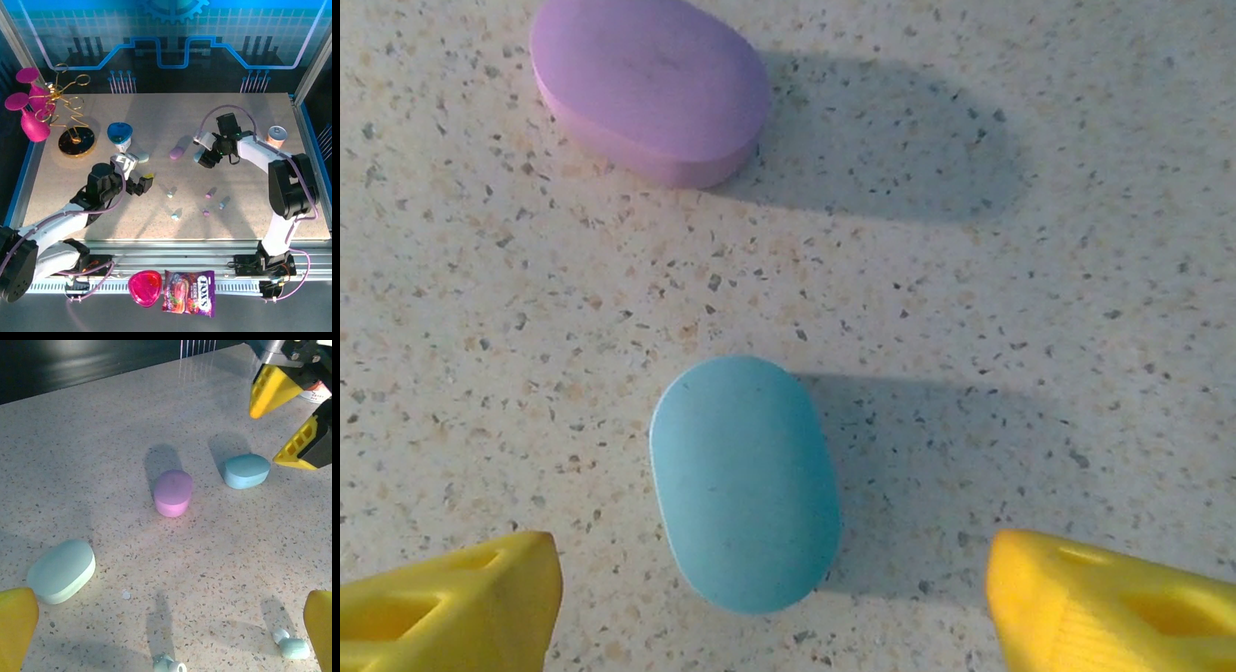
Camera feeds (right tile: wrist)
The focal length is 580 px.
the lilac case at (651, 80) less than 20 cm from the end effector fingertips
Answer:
yep
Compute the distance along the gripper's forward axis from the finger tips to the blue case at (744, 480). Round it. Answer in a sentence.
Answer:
To be level with the blue case at (744, 480), the gripper must still advance 3 cm.
